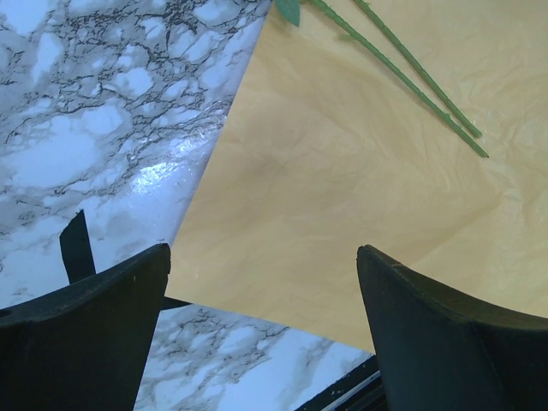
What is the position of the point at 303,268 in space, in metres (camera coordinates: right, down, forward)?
(0.026, 0.057, 0.323)

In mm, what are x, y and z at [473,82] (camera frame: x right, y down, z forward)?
(185, -119, 311)

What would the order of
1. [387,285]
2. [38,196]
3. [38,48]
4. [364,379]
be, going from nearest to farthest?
[387,285] < [38,48] < [38,196] < [364,379]

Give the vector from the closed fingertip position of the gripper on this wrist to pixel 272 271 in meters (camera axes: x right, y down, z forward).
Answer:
(0.003, 0.040, 0.169)

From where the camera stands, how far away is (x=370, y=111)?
0.299 m

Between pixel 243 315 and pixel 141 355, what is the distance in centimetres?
22.5

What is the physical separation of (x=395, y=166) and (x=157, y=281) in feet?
0.822

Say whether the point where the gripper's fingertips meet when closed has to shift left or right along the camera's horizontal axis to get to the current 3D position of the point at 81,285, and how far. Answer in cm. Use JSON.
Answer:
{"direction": "left", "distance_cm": 5.0}

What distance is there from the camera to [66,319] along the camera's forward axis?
7.7cm

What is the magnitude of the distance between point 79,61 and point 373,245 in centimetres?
30.9

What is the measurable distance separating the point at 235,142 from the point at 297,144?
54 mm

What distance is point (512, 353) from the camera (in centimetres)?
5.3

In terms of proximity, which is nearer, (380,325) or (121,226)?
(380,325)

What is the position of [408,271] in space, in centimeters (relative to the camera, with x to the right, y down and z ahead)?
(4.3, 2.0, 10.9)

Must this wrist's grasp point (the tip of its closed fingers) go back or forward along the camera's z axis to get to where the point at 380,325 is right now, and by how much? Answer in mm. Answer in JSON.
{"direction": "back", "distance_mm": 31}

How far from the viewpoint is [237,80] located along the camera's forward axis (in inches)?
11.44

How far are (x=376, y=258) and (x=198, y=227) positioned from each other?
19.4 centimetres

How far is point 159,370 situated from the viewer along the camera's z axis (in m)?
0.339

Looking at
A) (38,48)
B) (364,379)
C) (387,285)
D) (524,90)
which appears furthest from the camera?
(364,379)

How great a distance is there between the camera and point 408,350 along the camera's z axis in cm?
9.3

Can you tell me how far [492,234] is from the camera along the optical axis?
0.348 meters

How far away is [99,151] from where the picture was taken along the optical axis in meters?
0.289

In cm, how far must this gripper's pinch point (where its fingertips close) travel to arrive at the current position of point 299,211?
15.9

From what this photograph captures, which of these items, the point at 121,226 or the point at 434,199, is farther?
the point at 434,199

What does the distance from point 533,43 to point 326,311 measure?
32.3 cm

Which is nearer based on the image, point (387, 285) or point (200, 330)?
point (387, 285)

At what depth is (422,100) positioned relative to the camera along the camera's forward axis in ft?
1.010
